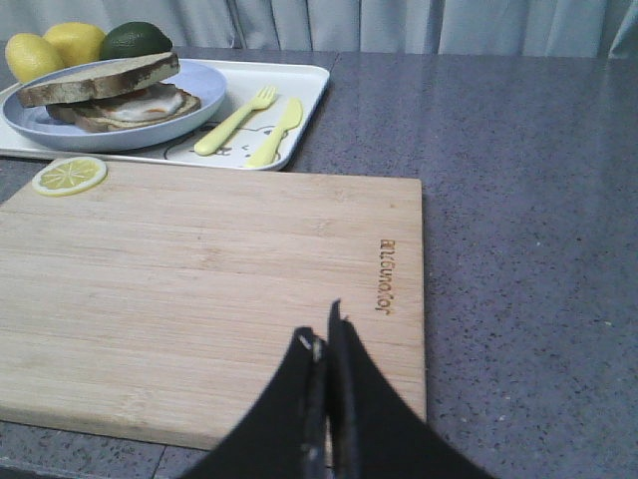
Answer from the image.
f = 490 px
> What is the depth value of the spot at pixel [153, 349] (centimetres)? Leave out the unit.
27.4
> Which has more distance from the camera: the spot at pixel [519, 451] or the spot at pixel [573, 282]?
spot at pixel [573, 282]
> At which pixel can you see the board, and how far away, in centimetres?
[209, 289], 31.0 centimeters
